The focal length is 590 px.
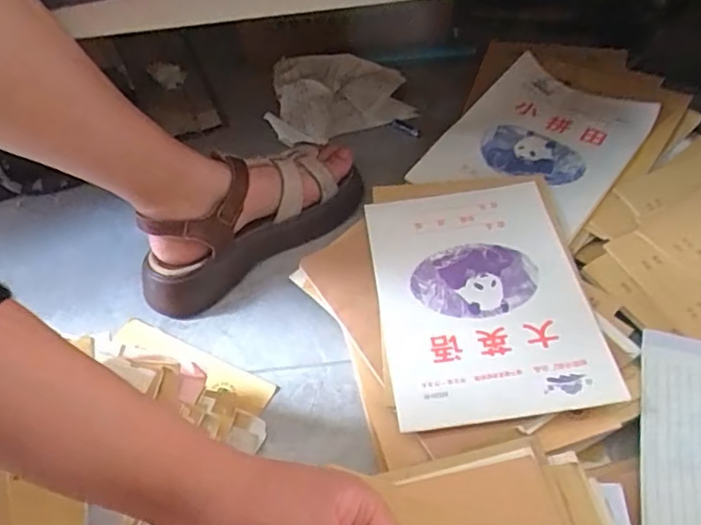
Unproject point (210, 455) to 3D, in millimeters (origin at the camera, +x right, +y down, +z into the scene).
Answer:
(-73, 100, 305)

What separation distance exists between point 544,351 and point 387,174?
0.998 ft

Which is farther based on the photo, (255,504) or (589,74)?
(589,74)

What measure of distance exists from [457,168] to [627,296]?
0.779ft

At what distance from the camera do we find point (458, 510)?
0.40 metres

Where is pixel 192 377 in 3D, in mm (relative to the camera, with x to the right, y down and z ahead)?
(-127, 93, 471)

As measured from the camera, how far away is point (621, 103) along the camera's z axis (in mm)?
707

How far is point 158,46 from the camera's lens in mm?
913

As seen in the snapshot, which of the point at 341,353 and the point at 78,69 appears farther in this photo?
the point at 341,353

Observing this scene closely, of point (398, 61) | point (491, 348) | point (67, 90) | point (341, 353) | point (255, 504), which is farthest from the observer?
point (398, 61)

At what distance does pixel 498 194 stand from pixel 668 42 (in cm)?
40.7

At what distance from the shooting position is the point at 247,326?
601 millimetres

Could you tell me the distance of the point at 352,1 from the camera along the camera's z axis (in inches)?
19.34

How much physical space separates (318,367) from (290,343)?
0.139ft

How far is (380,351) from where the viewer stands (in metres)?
0.53

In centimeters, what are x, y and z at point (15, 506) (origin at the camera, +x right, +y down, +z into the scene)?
(-20.1, 14.6, 35.2)

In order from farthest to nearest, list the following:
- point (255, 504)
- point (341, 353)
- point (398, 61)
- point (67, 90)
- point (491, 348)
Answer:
point (398, 61) > point (341, 353) > point (491, 348) > point (67, 90) > point (255, 504)

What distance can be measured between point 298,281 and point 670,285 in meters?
0.36

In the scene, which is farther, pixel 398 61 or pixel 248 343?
pixel 398 61

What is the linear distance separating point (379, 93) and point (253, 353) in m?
0.43

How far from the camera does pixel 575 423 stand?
46.5 cm

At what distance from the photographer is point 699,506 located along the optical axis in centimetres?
44.6

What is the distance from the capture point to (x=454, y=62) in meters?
0.91
